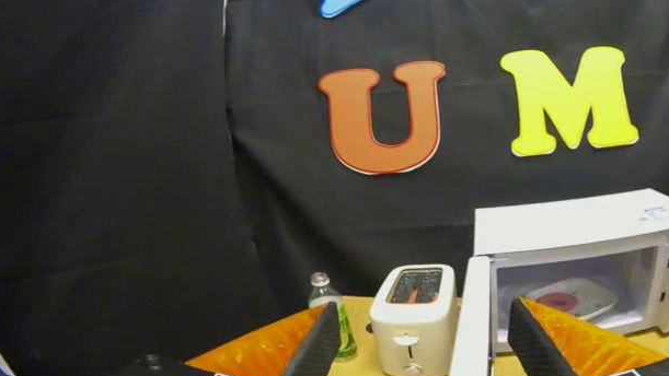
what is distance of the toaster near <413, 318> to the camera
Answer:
43.8 centimeters.
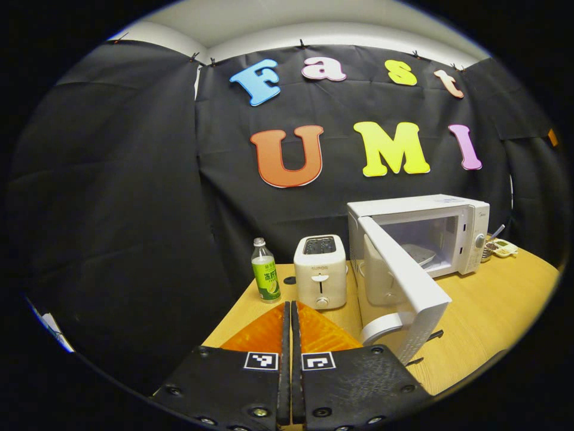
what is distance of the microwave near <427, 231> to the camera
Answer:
50.5 centimeters.
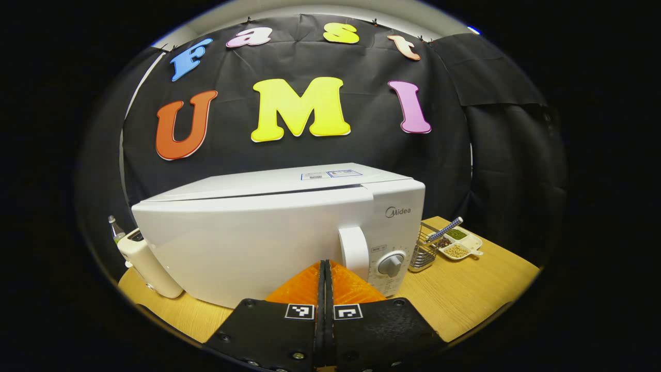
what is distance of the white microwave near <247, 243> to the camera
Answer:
13.0 centimeters.
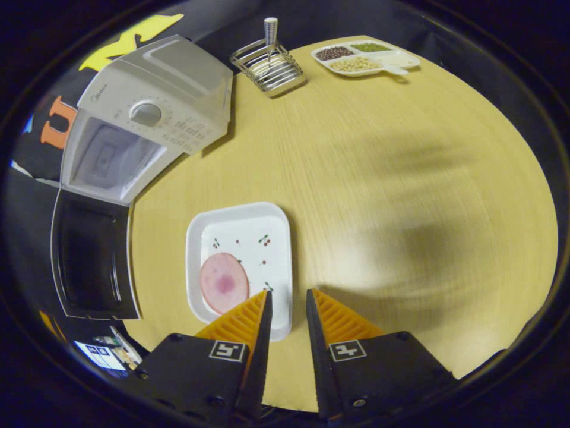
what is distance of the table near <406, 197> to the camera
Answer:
13.8 centimeters.
